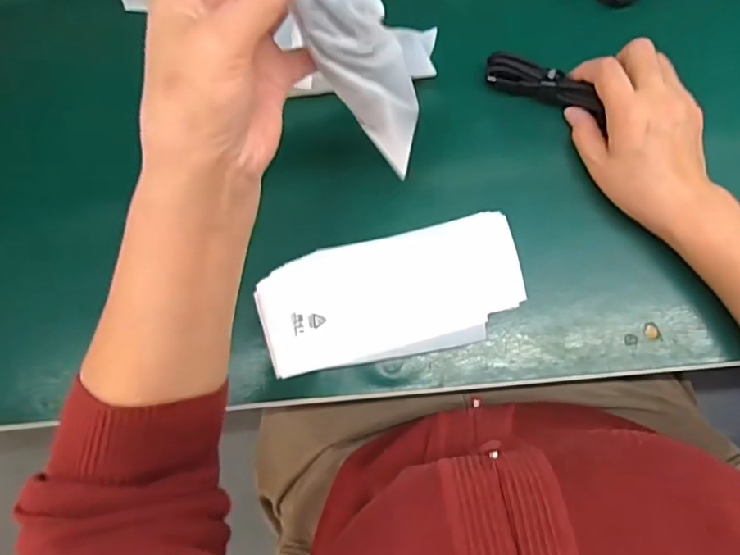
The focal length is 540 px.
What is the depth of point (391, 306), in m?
0.400
